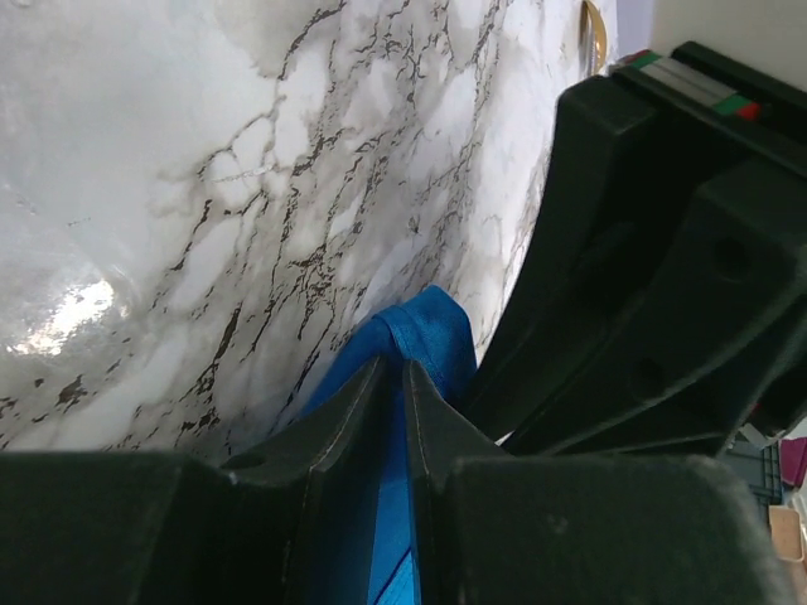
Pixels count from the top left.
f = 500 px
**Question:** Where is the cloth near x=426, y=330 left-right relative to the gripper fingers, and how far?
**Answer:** Right 1.3 centimeters

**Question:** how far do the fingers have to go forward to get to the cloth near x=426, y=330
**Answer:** 1.5 centimeters

